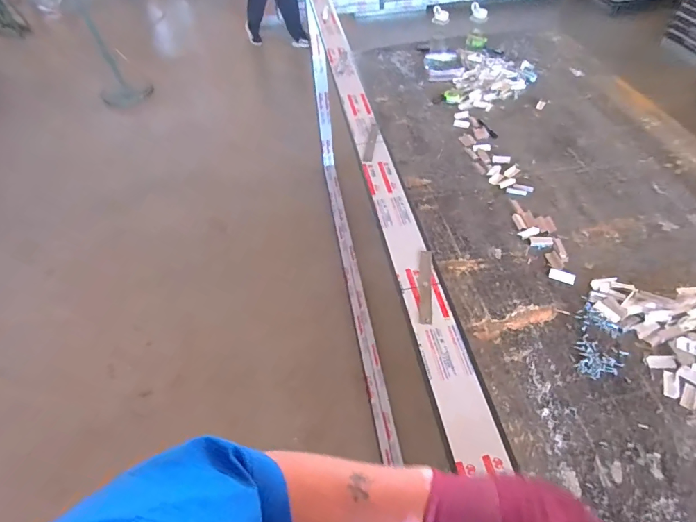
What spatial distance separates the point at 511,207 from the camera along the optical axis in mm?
1283

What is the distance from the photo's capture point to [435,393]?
21.43 inches

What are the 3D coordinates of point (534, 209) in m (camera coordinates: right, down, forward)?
(0.632, -0.172, 1.290)

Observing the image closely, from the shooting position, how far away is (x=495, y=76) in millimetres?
1846

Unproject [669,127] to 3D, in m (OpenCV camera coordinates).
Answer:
(1.268, -0.526, 1.467)

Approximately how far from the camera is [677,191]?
4.197 ft

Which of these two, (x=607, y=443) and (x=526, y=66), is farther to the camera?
(x=526, y=66)

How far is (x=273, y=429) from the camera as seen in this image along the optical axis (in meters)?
1.552

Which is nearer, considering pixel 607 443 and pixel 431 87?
pixel 607 443

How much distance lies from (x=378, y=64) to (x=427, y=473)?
2.111 metres

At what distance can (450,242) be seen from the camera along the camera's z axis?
3.986 ft

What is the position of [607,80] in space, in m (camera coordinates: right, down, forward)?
(1.183, -0.820, 1.717)

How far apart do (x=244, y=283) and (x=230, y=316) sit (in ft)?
0.814

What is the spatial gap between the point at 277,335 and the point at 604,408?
1.347 metres

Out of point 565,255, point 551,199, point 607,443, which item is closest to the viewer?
point 607,443

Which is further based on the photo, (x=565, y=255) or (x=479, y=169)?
(x=479, y=169)

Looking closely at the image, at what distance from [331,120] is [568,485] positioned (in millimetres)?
2179

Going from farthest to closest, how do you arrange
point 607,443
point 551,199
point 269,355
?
point 269,355 → point 551,199 → point 607,443

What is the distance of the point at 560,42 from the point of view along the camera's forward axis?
2136 mm

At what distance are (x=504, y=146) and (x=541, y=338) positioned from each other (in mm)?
829

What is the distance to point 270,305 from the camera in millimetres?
1977

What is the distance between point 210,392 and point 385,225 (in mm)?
1305

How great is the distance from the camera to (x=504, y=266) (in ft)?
3.721
